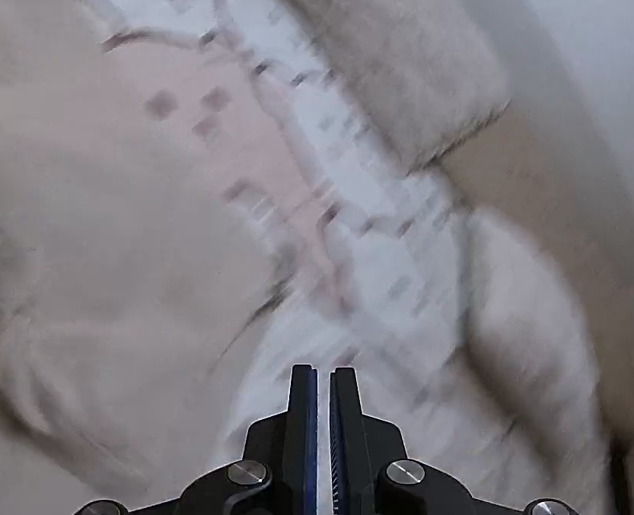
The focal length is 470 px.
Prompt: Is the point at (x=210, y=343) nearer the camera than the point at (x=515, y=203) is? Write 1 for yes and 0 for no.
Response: 1

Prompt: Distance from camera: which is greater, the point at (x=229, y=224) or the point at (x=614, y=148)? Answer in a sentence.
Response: The point at (x=614, y=148) is the more distant one.

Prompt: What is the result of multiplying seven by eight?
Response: Fifty-six

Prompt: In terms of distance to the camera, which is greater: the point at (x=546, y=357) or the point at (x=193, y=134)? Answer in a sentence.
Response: It's the point at (x=546, y=357).

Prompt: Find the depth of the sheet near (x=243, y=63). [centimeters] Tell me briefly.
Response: 57.3 cm or so.

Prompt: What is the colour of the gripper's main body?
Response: Black

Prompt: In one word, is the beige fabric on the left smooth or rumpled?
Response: Rumpled

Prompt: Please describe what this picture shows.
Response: A blurry view from above a black two-fingered gripper shows rumpled beige fabric, a white and pale pink patterned cloth, and soft cushion-like items beside a pale wall.

